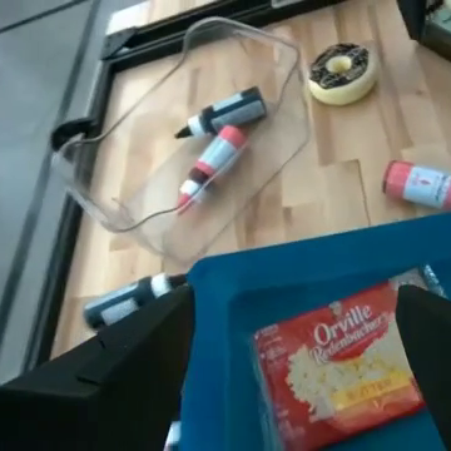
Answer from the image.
(1) Should a gripper that must stay clear of the small red bottle at <435, 188> avoid moving right from the chocolate-iced doughnut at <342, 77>, as seen by the camera?
Solution: yes
(2) Starting a slow upward pan at the bottom of the picture, which would a viewer see before the other: the chocolate-iced doughnut or the small red bottle at <435, 188>?
Solution: the small red bottle
(3) If I push the chocolate-iced doughnut from its left side, will it move toward the centre or away from the centre of the photo?
Solution: away from the centre
(4) Scanning sideways across the image, starting from which edge, right or left, would the small red bottle at <435, 188> turn up sooner?
Solution: right
